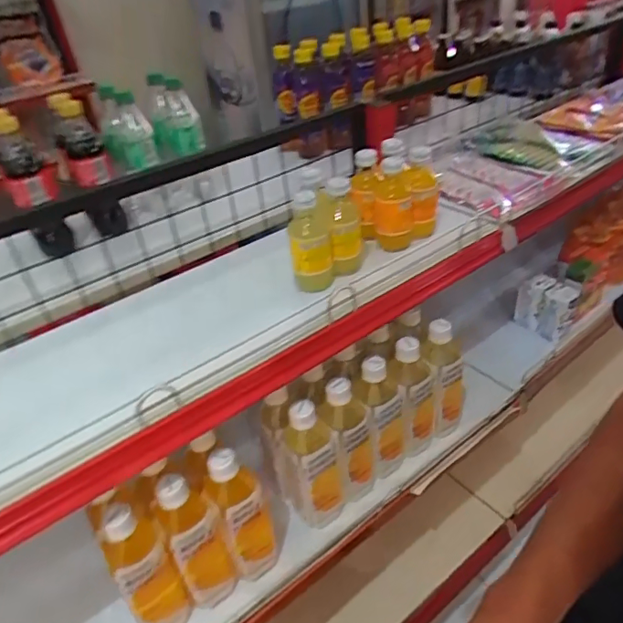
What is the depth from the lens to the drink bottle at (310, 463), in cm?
68.4
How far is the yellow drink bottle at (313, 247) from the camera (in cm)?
66.3
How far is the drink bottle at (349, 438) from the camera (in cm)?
70.9
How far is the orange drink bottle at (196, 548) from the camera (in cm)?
61.1
